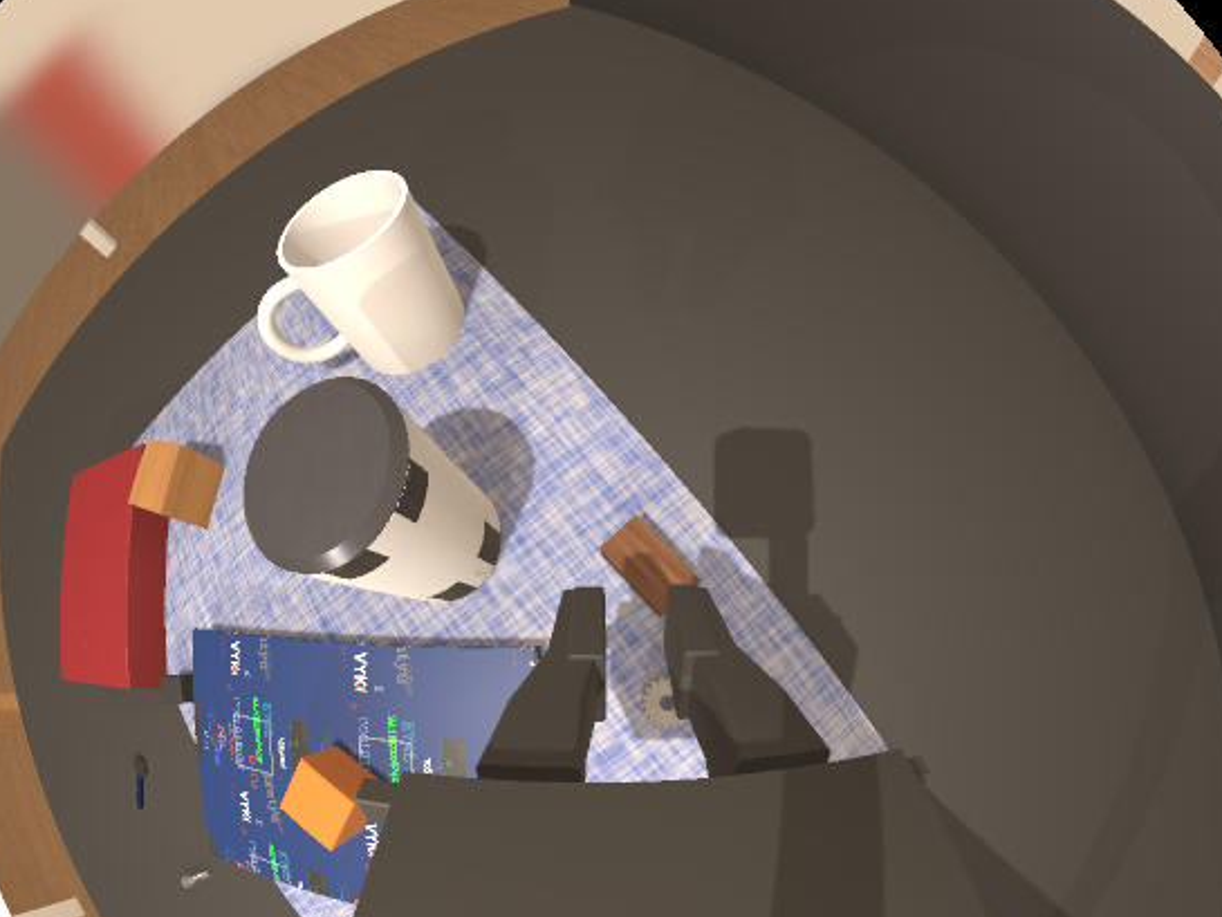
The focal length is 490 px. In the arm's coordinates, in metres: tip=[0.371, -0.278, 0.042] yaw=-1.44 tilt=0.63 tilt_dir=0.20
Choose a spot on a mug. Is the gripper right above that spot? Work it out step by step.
Mug: pixel (368, 285)
Going straight down, the gripper lands at: (630, 623)
Gap right in the picture: about -0.119 m
Gap up in the picture: about 0.151 m
Picture right, in the arm's axes = (cos(yaw), sin(yaw)) = (cos(-1.44), sin(-1.44)) = (0.130, -0.991)
Picture up, in the arm's axes = (-sin(yaw), cos(yaw)) = (0.991, 0.130)
Move = gap right * picture right + gap up * picture up = -0.119 * (0.130, -0.991) + 0.151 * (0.991, 0.130) = (0.134, 0.138) m
Goal = tip + move = (0.371, -0.278) + (0.134, 0.138) = (0.505, -0.140) m
Distance to move = sqrt(0.134^2 + 0.138^2) = 0.192 m
Lined up (within 0.02 m)? 0.192 >= 0.02, so no
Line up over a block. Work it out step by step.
Block: pixel (646, 563)
Going straight down, the gripper lands at: (630, 623)
Gap right in the picture: about 0.007 m
Gap up in the picture: about 0.026 m
Picture right, in the arm's axes = (cos(yaw), sin(yaw)) = (cos(-1.44), sin(-1.44)) = (0.130, -0.991)
Picture up, in the arm's axes = (-sin(yaw), cos(yaw)) = (0.991, 0.130)
Move = gap right * picture right + gap up * picture up = 0.007 * (0.130, -0.991) + 0.026 * (0.991, 0.130) = (0.027, -0.004) m
Goal = tip + move = (0.371, -0.278) + (0.027, -0.004) = (0.398, -0.282) m
Distance to move = sqrt(0.027^2 + (-0.004)^2) = 0.027 m
Lined up before the move (within 0.02 m)? 0.027 >= 0.02, so no
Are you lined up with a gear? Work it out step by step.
Gear: pixel (653, 702)
Going straight down, the gripper lands at: (630, 623)
Gap right in the picture: about 0.010 m
Gap up in the picture: about -0.038 m
Picture right, in the arm's axes = (cos(yaw), sin(yaw)) = (cos(-1.44), sin(-1.44)) = (0.130, -0.991)
Picture up, in the arm's axes = (-sin(yaw), cos(yaw)) = (0.991, 0.130)
Move = gap right * picture right + gap up * picture up = 0.010 * (0.130, -0.991) + (-0.038) * (0.991, 0.130) = (-0.036, -0.015) m
Goal = tip + move = (0.371, -0.278) + (-0.036, -0.015) = (0.335, -0.293) m
Distance to move = sqrt((-0.036)^2 + (-0.015)^2) = 0.039 m
Lined up (within 0.02 m)? 0.039 >= 0.02, so no
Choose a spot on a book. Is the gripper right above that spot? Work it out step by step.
Book: pixel (330, 707)
Going straight down, the gripper lands at: (630, 623)
Gap right in the picture: about -0.153 m
Gap up in the picture: about -0.049 m
Picture right, in the arm's axes = (cos(yaw), sin(yaw)) = (cos(-1.44), sin(-1.44)) = (0.130, -0.991)
Picture up, in the arm's axes = (-sin(yaw), cos(yaw)) = (0.991, 0.130)
Move = gap right * picture right + gap up * picture up = -0.153 * (0.130, -0.991) + (-0.049) * (0.991, 0.130) = (-0.068, 0.145) m
Goal = tip + move = (0.371, -0.278) + (-0.068, 0.145) = (0.303, -0.133) m
Distance to move = sqrt((-0.068)^2 + 0.145^2) = 0.160 m
Lined up (within 0.02 m)? 0.160 >= 0.02, so no
